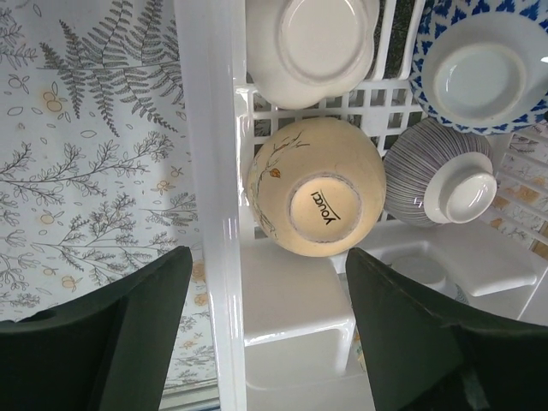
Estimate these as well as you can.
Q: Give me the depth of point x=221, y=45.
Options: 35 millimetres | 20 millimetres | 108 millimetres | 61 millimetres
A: 108 millimetres
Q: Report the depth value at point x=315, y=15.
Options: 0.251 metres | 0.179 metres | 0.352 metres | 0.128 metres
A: 0.179 metres
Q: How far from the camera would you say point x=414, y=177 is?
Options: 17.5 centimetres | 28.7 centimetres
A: 28.7 centimetres
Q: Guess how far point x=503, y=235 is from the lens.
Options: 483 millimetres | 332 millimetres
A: 332 millimetres
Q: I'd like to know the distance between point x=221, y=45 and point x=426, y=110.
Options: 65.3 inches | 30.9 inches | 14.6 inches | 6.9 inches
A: 6.9 inches
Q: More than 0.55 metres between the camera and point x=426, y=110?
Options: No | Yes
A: No
